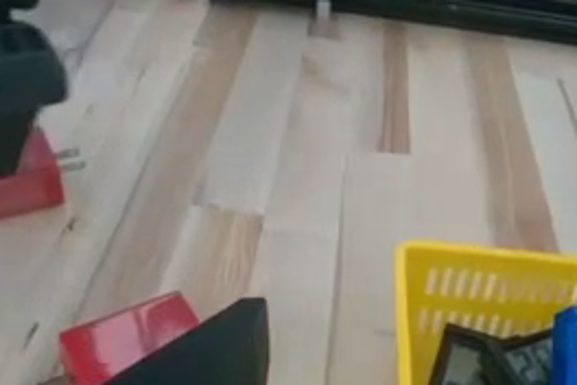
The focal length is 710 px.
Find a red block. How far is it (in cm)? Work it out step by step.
Pixel: (103, 346)
Endpoints: (64, 366), (189, 304)
Span in pixels = sqrt((189 - 64)^2 + (366 - 304)^2) = 140 px
Real span ≈ 5.7 cm
Distance from the camera = focal length * real span / span in pixels = 710 * 5.7 / 140 = 28.9 cm
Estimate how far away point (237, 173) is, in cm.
44.8
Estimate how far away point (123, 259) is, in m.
0.38
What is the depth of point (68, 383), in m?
0.31
